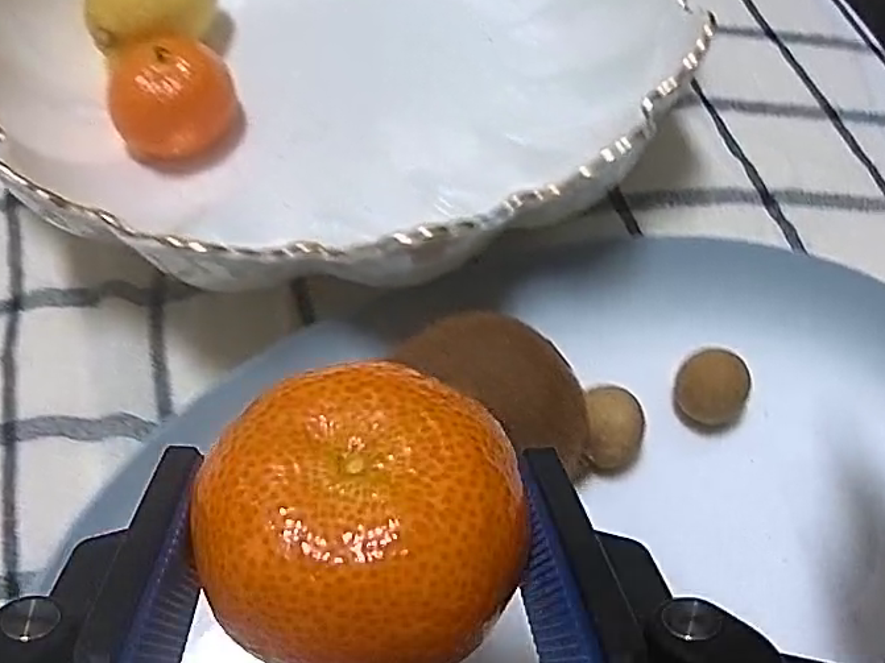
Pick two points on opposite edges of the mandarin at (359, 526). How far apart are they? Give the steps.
True size ≈ 4.2 cm
Edges: (194, 560), (524, 494)
Apparent size = sqrt((524 - 194)^2 + (560 - 494)^2) = 337 px
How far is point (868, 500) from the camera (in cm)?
20.7
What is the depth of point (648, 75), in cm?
26.5
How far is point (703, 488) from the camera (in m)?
0.22
